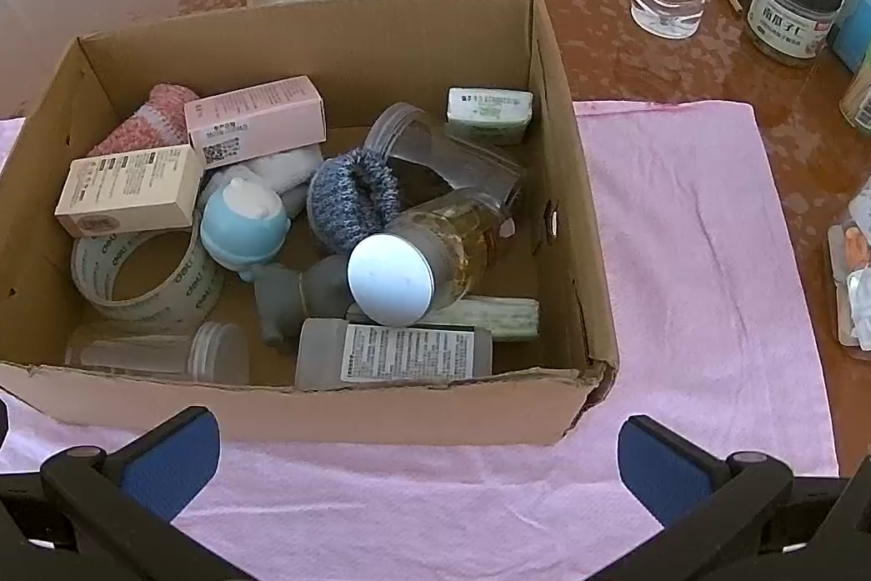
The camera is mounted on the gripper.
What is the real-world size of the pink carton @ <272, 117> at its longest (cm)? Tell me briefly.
Best guess, 7.8 cm.
